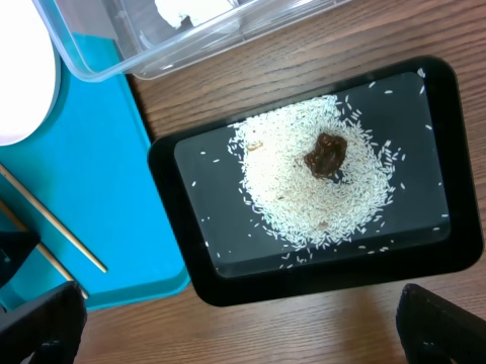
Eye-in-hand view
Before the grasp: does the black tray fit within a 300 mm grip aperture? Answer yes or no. Yes
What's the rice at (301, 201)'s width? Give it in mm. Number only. 129
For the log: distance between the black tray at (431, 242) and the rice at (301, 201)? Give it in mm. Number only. 132
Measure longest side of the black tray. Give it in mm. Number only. 277
